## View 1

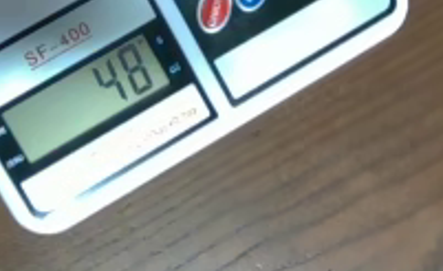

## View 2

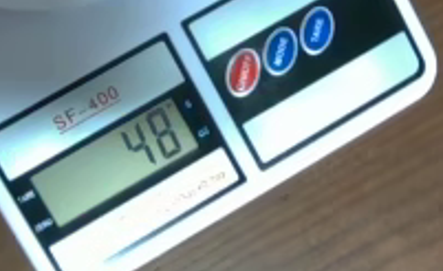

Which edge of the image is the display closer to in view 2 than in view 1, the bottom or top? Bottom.
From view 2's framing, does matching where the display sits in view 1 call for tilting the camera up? No.
